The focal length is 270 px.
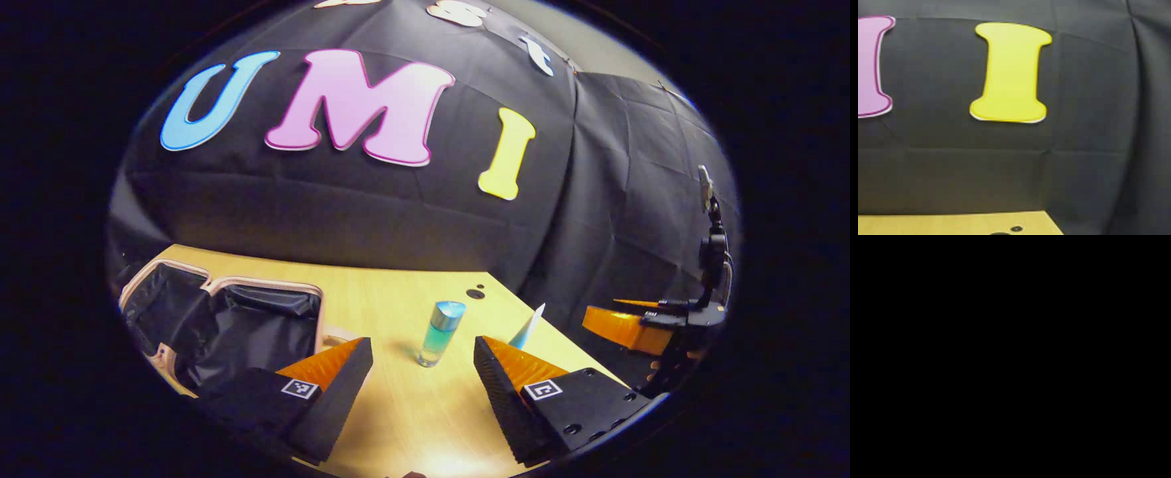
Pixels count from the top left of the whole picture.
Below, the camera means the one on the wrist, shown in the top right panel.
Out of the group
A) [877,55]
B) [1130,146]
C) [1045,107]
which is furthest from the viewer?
[1130,146]

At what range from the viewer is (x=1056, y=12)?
2.056 feet

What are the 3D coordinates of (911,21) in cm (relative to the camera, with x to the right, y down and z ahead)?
(-20.6, -25.3, 50.5)

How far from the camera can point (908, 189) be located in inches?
20.67

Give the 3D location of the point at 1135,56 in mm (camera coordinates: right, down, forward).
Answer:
(363, -228, 708)

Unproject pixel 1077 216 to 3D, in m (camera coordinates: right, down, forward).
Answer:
(0.187, 0.302, 0.668)

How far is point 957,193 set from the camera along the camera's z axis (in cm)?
56.0

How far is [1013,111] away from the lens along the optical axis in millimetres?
576

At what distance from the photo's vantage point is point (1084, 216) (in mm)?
676

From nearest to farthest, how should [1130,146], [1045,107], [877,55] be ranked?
1. [877,55]
2. [1045,107]
3. [1130,146]

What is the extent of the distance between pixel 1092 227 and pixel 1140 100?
454 mm

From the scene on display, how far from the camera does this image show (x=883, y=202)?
20.23 inches

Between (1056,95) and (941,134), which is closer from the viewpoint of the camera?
(941,134)

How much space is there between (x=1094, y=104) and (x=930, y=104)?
0.397 metres

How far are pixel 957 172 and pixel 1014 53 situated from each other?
0.332m

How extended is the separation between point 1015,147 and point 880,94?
323 mm

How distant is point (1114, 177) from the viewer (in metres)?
0.688

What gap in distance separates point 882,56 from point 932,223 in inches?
17.08

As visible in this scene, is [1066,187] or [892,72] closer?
[892,72]

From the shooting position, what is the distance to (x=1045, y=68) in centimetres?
60.2

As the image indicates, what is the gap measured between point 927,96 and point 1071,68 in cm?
34.6

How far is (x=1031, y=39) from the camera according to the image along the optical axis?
1.939 feet

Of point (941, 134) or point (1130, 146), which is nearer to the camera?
point (941, 134)
